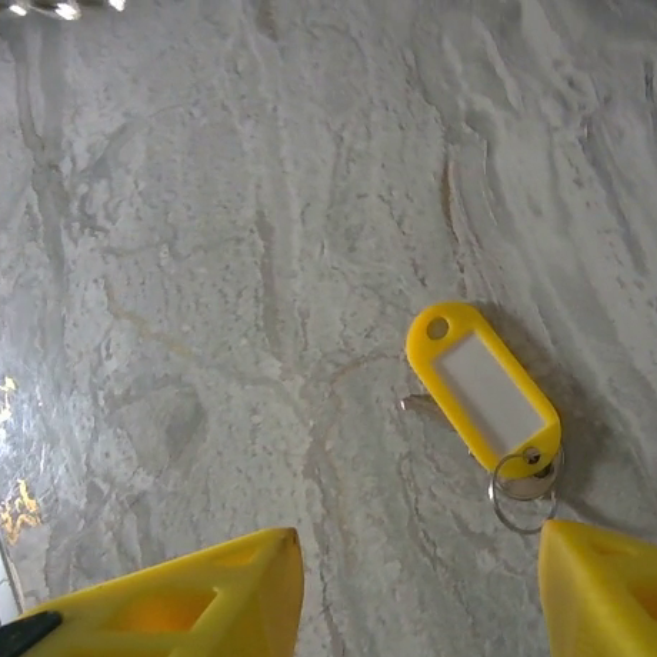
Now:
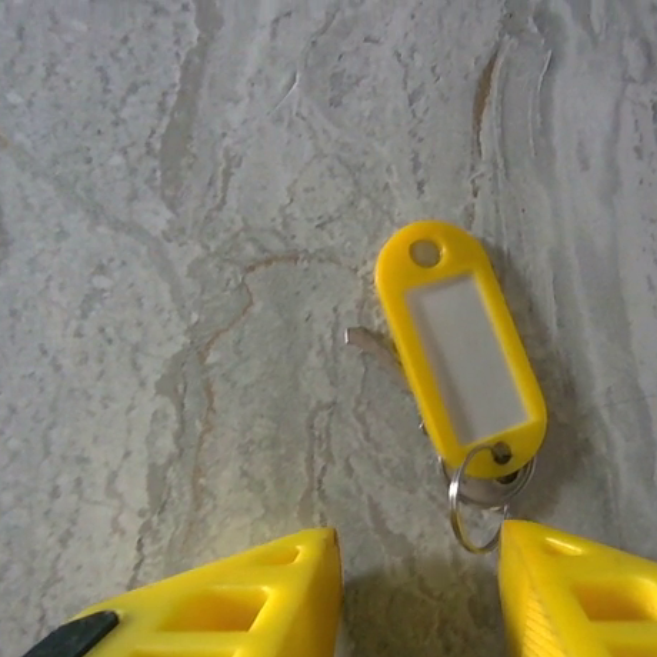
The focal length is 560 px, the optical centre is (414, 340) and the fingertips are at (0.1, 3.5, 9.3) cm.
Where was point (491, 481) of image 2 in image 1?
[531, 478]
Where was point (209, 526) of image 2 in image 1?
[357, 555]
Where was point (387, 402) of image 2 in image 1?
[444, 441]
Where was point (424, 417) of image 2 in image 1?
[467, 445]
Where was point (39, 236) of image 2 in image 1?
[218, 403]
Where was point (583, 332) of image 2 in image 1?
[575, 341]
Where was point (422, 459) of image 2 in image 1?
[480, 475]
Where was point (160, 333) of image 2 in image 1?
[296, 439]
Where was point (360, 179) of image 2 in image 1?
[382, 293]
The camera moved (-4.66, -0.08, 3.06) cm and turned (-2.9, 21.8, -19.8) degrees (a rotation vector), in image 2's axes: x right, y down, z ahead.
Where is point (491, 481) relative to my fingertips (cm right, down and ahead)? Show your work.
Same point in image 1: (531, 478)
Lens distortion: small
With the camera's turn undone = (531, 478) rotated by (2.9, -21.8, 19.8) degrees = (270, 444)
Disparity in x = 270 − 491 = -221 px
Pixels from centre = 270 − 414 = -144 px
Depth = (focal length × move right − pixels from centre × move ahead) / disparity = (560 × (-4.66) − (-144) × 3.06) / (-221) = (-2609.6 − (-440.64)) / (-221) = -2168.96 / (-221) = 9.8 cm
Right of the camera = (x − centre x) × depth / focal length = (491 − 414) × 9.8 / 560 = 1.3 cm
Down from the camera = (y − centre y) × depth / focal length = (481 − 340) × 9.8 / 560 = 2.5 cm
From the fingertips = (right, down, depth) − fingertips = (1.3, 2.5, 9.8) − (0.1, 3.5, 9.3) = (1.2, -1.0, 0.5) cm
Between the fingers? maybe
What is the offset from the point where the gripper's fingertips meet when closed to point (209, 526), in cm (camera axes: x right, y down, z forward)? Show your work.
Same point in image 1: (357, 555)
Lens distortion: small
With the camera's turn undone = (357, 555) rotated by (2.9, -21.8, 19.8) degrees = (50, 477)
Disparity in x = 50 − 209 = -159 px
Pixels from centre = 50 − 414 = -364 px
Depth = (focal length × move right − pixels from centre × move ahead) / disparity = (560 × (-4.66) − (-364) × 3.06) / (-159) = (-2609.6 − (-1113.84)) / (-159) = -1495.76 / (-159) = 9.4 cm
Right of the camera = (x − centre x) × depth / focal length = (209 − 414) × 9.4 / 560 = -3.4 cm
Down from the camera = (y − centre y) × depth / focal length = (526 − 340) × 9.4 / 560 = 3.1 cm
From the fingertips = (right, down, depth) − fingertips = (-3.4, 3.1, 9.4) − (0.1, 3.5, 9.3) = (-3.5, -0.4, 0.1) cm
Between the fingers? maybe
